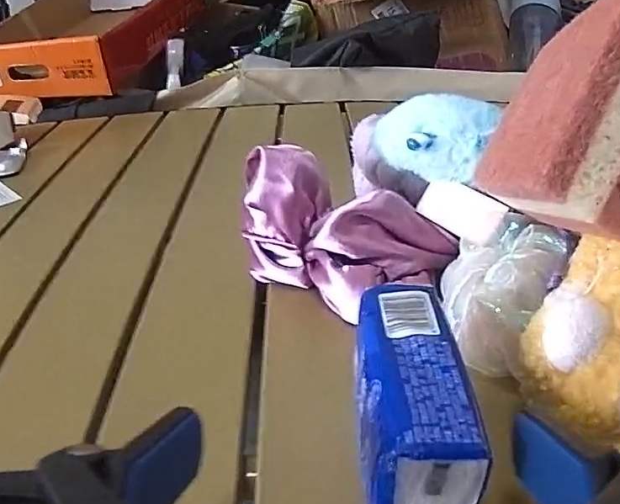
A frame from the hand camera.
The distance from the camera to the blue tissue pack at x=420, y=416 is 0.15 m.
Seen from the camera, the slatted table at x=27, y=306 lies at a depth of 0.30 m.
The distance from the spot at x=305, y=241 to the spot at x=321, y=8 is 0.60 m.
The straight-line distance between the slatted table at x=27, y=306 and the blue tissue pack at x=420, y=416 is 0.24 m.
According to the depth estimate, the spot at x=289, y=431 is 0.22 m from the camera.
